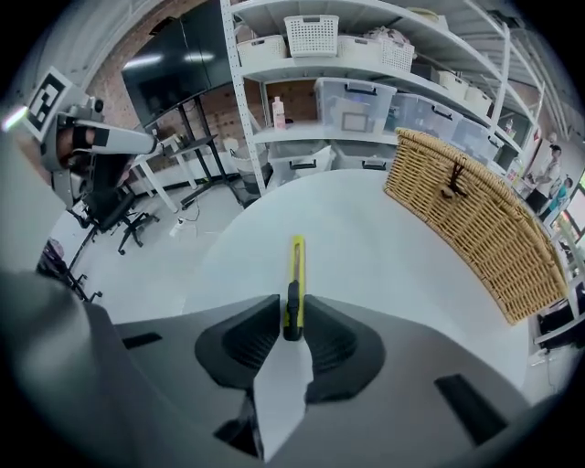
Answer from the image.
[request] How much distance separates the camera from the yellow utility knife at (294, 275)? Round it.
[reply] around 12 cm
[request] Need to know how much deeper pixel (240, 121) is than pixel (375, 129). Round it.
[reply] around 53 cm
[request] For this image, determine the depth of pixel (281, 182). Round it.
[reply] around 102 cm
[request] What's the distance from my viewpoint to pixel (348, 265)? Round it.
[reply] around 13 cm
